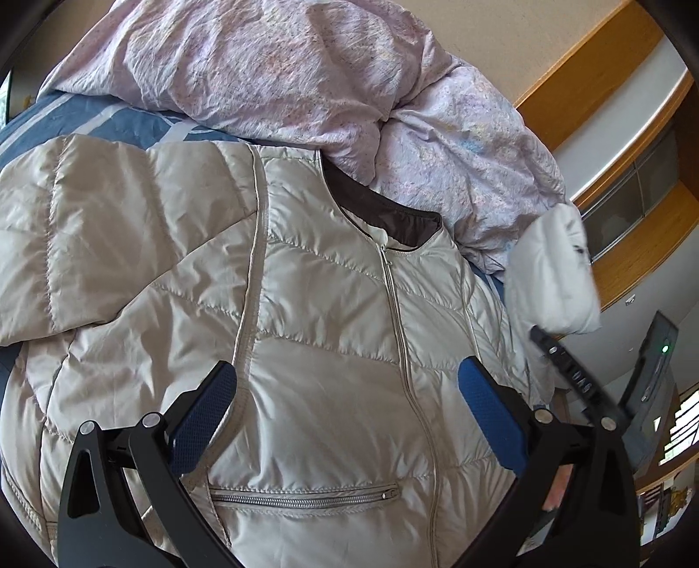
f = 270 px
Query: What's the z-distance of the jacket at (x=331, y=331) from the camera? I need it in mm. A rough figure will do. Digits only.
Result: 203
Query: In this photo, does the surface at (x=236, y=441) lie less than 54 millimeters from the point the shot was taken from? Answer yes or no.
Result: No.
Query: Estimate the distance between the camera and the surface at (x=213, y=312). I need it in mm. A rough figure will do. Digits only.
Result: 154
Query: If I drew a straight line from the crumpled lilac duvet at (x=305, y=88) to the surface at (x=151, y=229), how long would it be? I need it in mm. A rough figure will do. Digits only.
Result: 239
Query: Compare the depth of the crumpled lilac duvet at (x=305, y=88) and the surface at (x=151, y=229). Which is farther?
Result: crumpled lilac duvet at (x=305, y=88)
